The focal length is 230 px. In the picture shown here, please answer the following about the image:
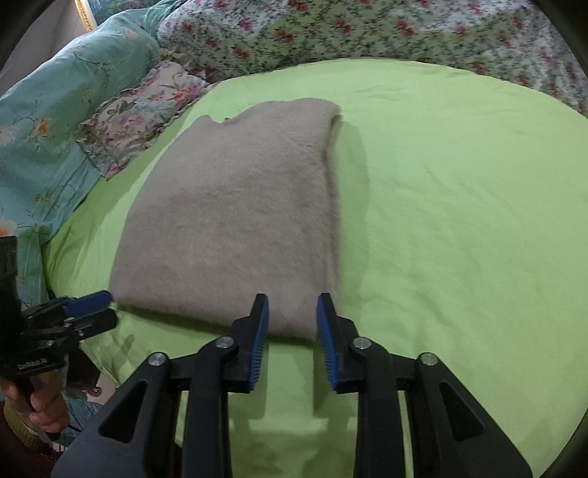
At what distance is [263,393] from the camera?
0.123 metres

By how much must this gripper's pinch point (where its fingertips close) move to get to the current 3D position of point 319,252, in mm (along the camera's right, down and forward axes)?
(16, -32, 4)

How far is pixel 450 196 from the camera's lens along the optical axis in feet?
0.550

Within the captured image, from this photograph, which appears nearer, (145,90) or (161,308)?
(161,308)

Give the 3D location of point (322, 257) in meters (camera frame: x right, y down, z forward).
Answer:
(0.018, 0.008, 0.132)

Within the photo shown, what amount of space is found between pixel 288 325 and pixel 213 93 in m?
0.614

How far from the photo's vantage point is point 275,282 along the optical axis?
132mm

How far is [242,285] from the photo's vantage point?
13.3 centimetres

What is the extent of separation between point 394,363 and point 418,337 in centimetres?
6.7

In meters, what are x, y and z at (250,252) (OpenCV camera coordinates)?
(-0.026, 0.005, 0.145)

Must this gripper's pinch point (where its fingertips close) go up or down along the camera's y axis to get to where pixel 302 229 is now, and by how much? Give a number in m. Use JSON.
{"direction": "up", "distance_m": 0.046}

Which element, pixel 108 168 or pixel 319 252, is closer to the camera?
pixel 319 252

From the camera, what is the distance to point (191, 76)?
50.2cm

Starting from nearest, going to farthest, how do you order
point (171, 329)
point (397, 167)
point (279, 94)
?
point (171, 329) < point (397, 167) < point (279, 94)

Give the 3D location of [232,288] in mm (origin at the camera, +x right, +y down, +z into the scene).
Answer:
(-36, 27, 133)

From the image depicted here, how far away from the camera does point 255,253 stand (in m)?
0.143

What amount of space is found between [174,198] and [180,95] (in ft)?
1.744

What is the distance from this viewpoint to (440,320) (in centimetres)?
11.9

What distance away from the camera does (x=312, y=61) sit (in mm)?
433

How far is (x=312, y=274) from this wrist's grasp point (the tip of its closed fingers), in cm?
2.2

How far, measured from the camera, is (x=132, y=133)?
0.457m

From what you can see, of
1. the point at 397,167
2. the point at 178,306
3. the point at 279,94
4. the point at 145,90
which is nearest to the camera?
the point at 178,306

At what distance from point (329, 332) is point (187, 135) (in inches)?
12.09

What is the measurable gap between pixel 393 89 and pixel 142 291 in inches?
17.58

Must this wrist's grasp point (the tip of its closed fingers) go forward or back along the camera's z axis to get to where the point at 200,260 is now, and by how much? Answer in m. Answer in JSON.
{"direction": "forward", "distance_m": 0.021}

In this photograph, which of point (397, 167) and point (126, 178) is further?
point (126, 178)

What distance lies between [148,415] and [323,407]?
0.106 meters
